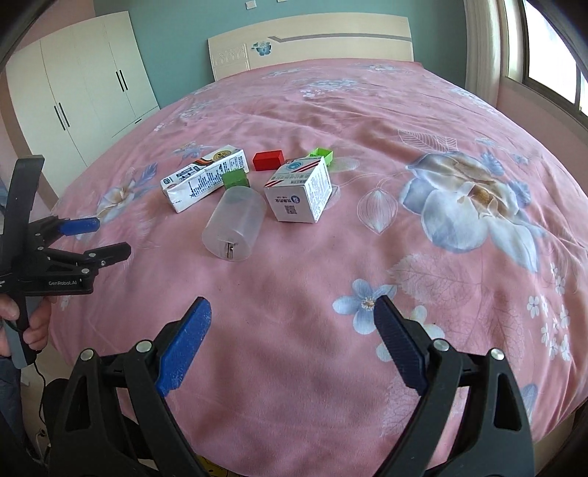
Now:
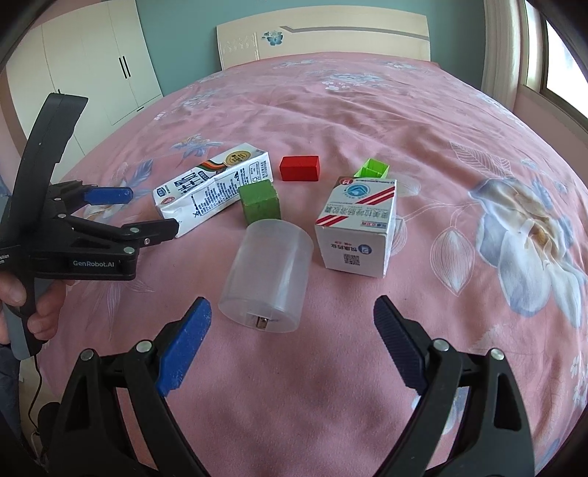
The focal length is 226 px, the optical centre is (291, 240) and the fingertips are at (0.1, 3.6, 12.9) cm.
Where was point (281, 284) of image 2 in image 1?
[239, 220]
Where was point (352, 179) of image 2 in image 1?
[294, 159]
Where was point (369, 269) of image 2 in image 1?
[304, 216]
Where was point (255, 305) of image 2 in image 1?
[223, 233]
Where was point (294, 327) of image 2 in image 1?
[248, 250]
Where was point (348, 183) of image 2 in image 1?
[290, 162]
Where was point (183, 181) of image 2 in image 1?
[182, 173]
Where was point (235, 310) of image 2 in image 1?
[212, 242]
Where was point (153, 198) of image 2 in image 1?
[161, 186]
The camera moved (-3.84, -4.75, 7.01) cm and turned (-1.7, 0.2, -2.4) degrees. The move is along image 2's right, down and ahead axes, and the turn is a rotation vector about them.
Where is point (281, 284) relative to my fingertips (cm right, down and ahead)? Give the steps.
Match in image 1: (239, 220)
Lens distortion: small
Corrected for the turn = (239, 220) rotated by (1.7, -0.2, 2.4) degrees = (239, 211)
Shift in y = 211 − 284 = -73 px
Pixels from centre = 211 − 240 = -29 px
Depth = (focal length × move down − pixels from centre × move ahead) ÷ shift = (226 × (-4.75) − (-29) × 7.01) ÷ (-73) = (-1073.5 − (-203.29)) ÷ (-73) = -870.21 ÷ (-73) = 11.9 cm
Right of the camera = (x − centre x) × depth ÷ focal length = (281 − 291) × 11.9 ÷ 226 = -0.5 cm
Down from the camera = (y − centre y) × depth ÷ focal length = (284 − 240) × 11.9 ÷ 226 = 2.3 cm
Offset = (right, down, depth) − fingertips = (-0.5, 2.3, 11.9) − (0.1, 3.6, 12.9) = (-0.6, -1.3, -1.0) cm
Is that point where the fingertips would close? maybe
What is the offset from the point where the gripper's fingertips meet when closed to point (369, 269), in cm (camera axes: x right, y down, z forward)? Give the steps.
Match in image 1: (304, 216)
Lens distortion: small
Corrected for the turn = (304, 216) rotated by (1.7, -0.2, 2.4) degrees = (304, 210)
Shift in x = 304 − 369 = -65 px
Pixels from centre = 304 − 291 = 13 px
Depth = (focal length × move right − pixels from centre × move ahead) ÷ shift = (226 × (-3.84) − 13 × 7.01) ÷ (-65) = (-867.84 − 91.13) ÷ (-65) = -958.97 ÷ (-65) = 14.8 cm
Right of the camera ≈ 5.4 cm
Down from the camera ≈ 2.0 cm
Offset = (right, down, depth) − fingertips = (5.4, 2.0, 14.8) − (0.1, 3.6, 12.9) = (5.3, -1.6, 1.9) cm
Is that point where the fingertips would close? no
